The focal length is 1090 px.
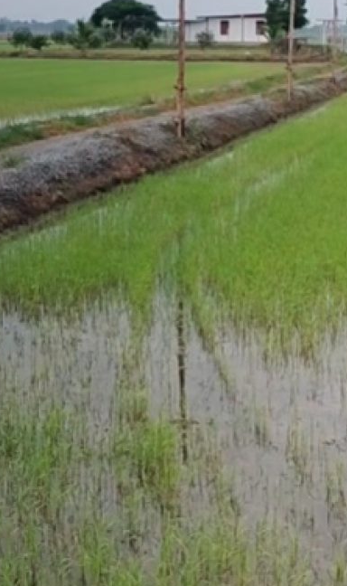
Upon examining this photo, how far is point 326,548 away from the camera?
13.1 feet

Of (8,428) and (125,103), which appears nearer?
(8,428)

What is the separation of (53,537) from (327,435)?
1594 millimetres

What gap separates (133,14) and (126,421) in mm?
69576

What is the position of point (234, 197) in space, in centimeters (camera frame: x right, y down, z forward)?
(70, -109, 1242)

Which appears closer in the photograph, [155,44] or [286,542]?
[286,542]

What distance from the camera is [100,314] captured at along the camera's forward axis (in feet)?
24.5

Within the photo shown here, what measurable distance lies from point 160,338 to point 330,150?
10670mm

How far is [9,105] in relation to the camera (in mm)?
22673

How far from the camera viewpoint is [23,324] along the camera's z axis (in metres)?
7.26

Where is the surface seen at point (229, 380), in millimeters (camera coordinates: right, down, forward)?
(304, 463, 5933)

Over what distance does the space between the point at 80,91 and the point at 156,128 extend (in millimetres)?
10454

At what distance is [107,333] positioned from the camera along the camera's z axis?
22.8 ft

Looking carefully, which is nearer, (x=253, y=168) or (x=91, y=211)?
(x=91, y=211)

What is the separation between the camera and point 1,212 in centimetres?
1141

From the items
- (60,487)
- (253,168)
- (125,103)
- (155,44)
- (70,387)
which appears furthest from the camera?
(155,44)

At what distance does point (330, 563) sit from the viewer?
3854 mm

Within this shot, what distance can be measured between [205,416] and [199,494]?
977 mm

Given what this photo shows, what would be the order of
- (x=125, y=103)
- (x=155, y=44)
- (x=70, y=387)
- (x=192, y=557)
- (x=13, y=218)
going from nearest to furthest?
1. (x=192, y=557)
2. (x=70, y=387)
3. (x=13, y=218)
4. (x=125, y=103)
5. (x=155, y=44)

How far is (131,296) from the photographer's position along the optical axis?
7841 millimetres

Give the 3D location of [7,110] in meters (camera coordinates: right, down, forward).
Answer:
(-3.28, -3.59, 21.34)

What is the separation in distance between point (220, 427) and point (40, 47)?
5556 cm

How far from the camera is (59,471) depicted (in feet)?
15.0
